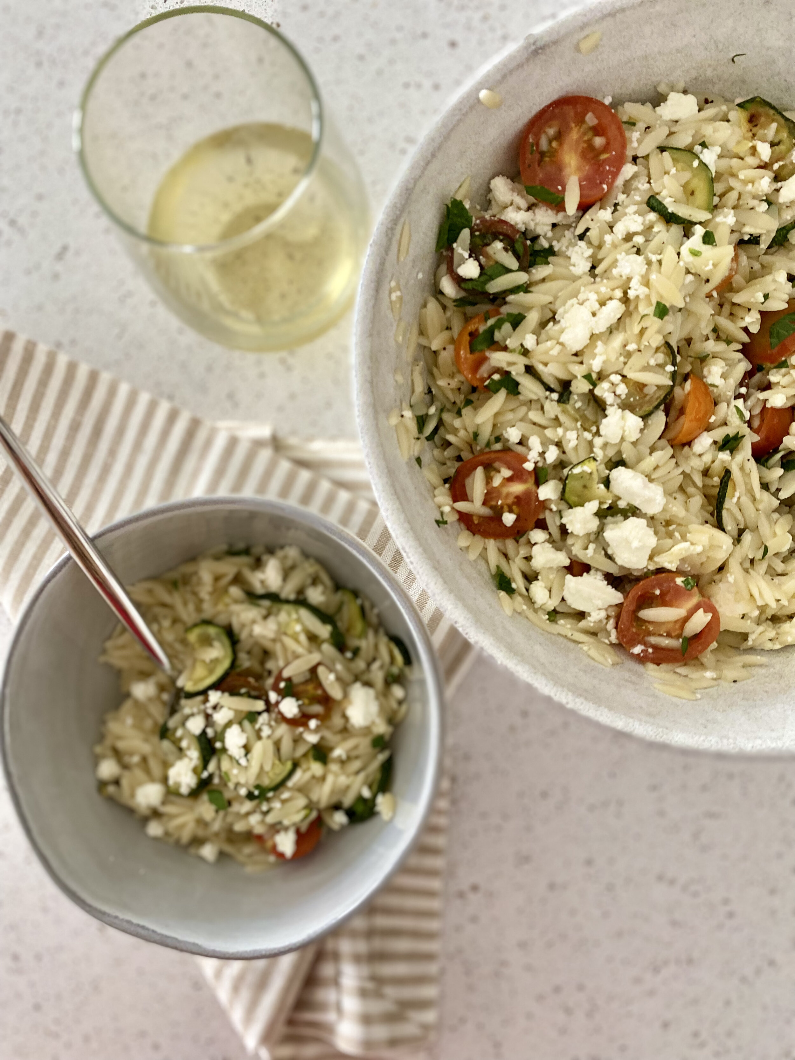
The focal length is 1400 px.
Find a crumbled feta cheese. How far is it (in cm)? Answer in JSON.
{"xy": [589, 592], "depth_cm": 34.7}
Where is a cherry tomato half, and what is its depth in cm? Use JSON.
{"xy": [573, 147], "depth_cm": 35.3}
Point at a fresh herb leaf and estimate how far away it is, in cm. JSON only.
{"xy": [722, 498], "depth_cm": 35.2}
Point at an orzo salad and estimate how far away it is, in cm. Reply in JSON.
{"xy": [253, 708], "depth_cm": 40.3}
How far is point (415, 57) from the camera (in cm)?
46.9
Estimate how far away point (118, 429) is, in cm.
43.7
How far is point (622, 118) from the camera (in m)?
0.363
